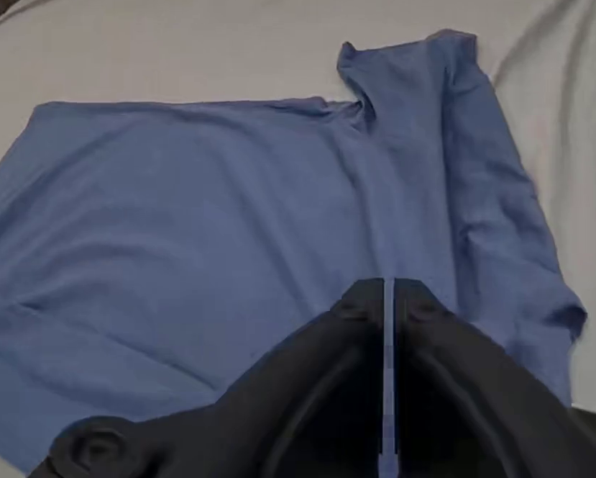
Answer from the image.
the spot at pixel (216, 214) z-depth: 369 mm.
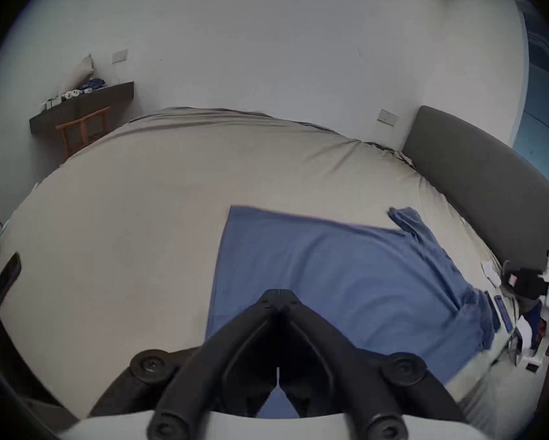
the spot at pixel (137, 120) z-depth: 759 mm.
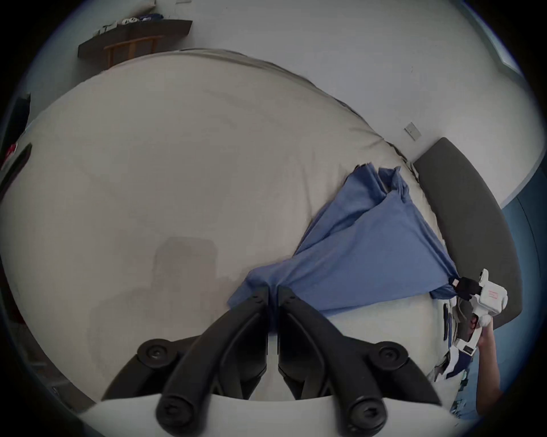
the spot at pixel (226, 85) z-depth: 310 mm.
